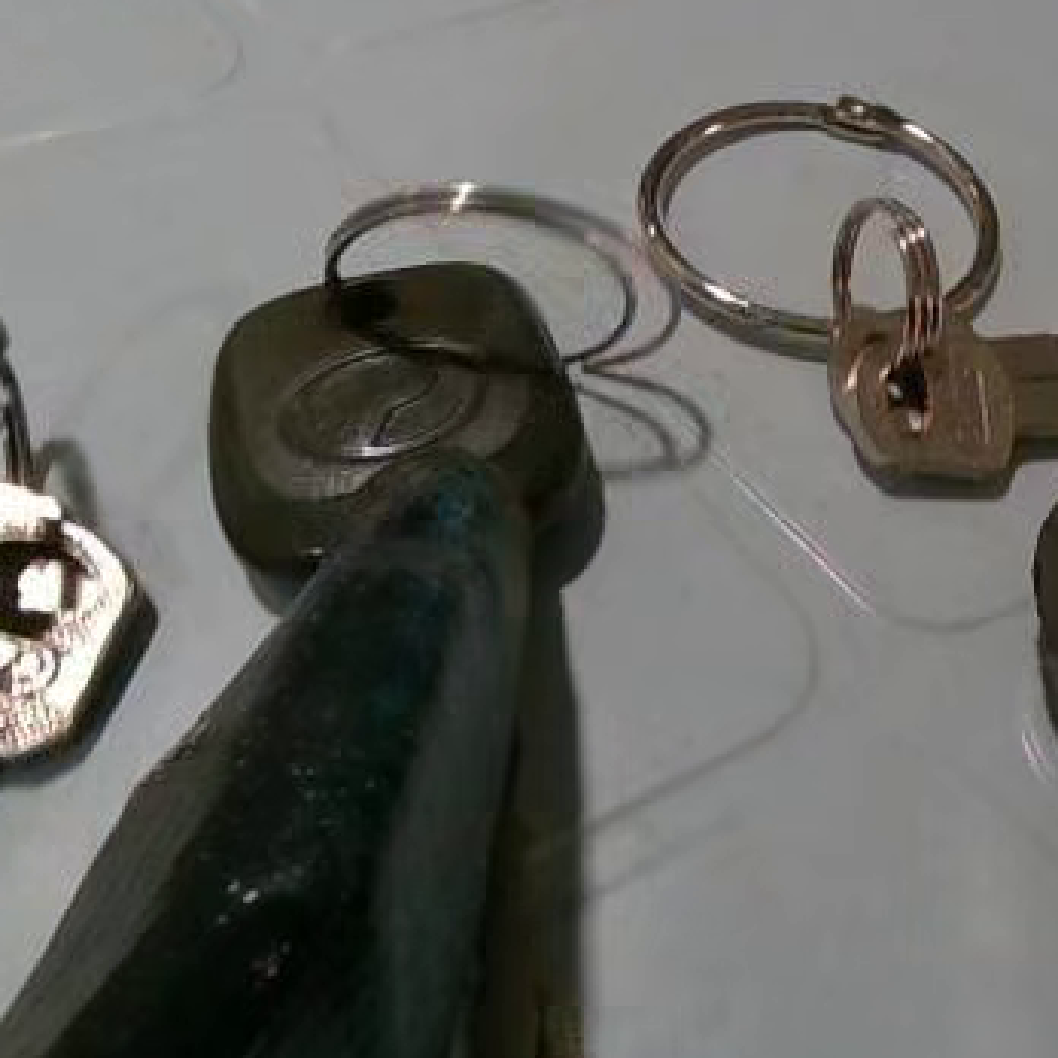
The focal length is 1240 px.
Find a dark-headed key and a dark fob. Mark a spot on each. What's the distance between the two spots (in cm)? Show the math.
Dark-headed key: at (421, 418), depth: about 11.0 cm
Dark fob: at (354, 378), depth: about 11.3 cm
Offset across the image: about 0.8 cm
Depth offset = 11.3 - 11.0 = 0.3 cm
Straight-line distance = sqrt(offset across the image^2 + depth offset^2) = sqrt(0.8^2 + 0.3^2) = 0.9 cm
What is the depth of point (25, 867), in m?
0.093
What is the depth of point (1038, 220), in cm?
14.4
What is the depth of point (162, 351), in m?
0.125
